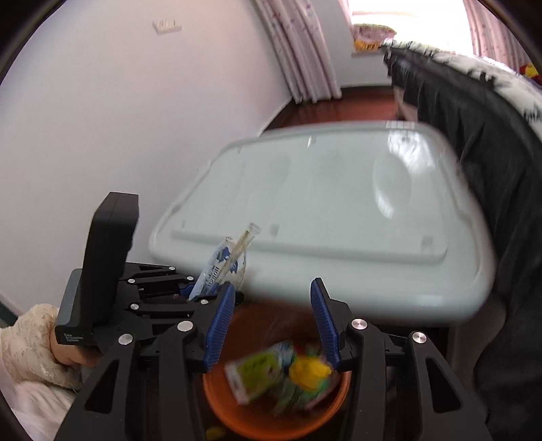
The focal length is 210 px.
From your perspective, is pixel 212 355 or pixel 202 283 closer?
pixel 212 355

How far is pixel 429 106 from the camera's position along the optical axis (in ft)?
1.225

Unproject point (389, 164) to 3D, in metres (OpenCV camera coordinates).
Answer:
(0.226, -0.136, 0.339)

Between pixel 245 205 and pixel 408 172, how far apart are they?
32.1cm

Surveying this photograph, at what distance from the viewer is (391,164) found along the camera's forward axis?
1.105ft

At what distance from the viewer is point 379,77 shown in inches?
56.01

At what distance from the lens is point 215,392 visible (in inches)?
11.07

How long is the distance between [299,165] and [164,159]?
2.001 ft

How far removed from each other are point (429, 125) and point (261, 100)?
1271 mm

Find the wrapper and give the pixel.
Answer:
(224, 264)

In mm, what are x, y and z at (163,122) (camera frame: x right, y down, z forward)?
(-459, -469, 689)

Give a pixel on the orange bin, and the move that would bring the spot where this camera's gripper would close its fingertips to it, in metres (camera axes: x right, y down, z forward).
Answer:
[217,400], offset (-0.097, 0.252, 0.135)

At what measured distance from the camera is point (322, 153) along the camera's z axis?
0.431 meters

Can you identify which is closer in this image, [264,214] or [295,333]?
[264,214]

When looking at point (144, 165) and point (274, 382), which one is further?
point (144, 165)

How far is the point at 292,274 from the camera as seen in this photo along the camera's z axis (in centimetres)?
26.7

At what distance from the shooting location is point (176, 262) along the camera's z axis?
36.7 cm

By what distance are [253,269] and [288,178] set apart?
0.211 meters

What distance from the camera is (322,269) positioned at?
10.23 inches
